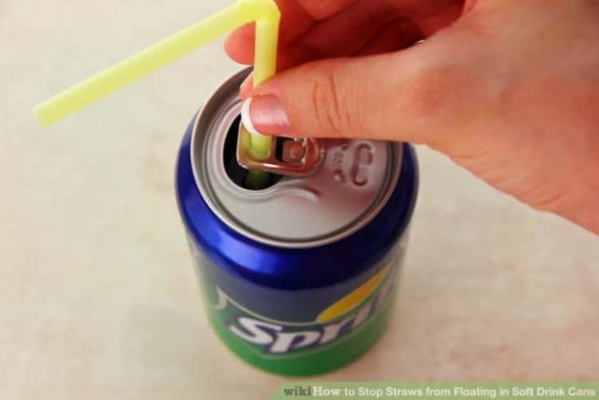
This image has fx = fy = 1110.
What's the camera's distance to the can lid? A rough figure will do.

Roughly 0.30 metres from the viewpoint.

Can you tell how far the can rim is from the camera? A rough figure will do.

0.29 metres or so.

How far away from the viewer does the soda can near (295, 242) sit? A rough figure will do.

Around 0.29 metres.

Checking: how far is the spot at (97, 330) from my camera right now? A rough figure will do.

0.37 metres or so.

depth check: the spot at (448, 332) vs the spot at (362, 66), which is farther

That's the spot at (448, 332).

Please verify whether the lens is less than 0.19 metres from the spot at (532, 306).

no

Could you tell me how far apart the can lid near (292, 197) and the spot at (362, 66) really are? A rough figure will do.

They're about 0.04 metres apart.

